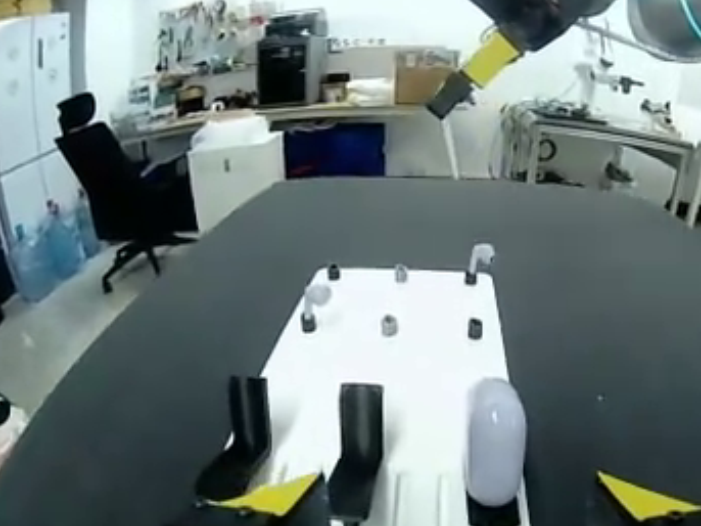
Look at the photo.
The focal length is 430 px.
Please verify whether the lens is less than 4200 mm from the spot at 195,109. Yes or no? Yes.
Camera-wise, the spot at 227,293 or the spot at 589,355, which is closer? The spot at 589,355.
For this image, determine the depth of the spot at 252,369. About 294 mm.
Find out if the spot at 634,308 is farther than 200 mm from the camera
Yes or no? Yes.
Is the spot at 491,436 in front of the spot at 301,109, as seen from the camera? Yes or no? Yes.
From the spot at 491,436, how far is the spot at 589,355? About 174 mm.
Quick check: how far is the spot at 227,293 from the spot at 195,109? About 3299 mm.
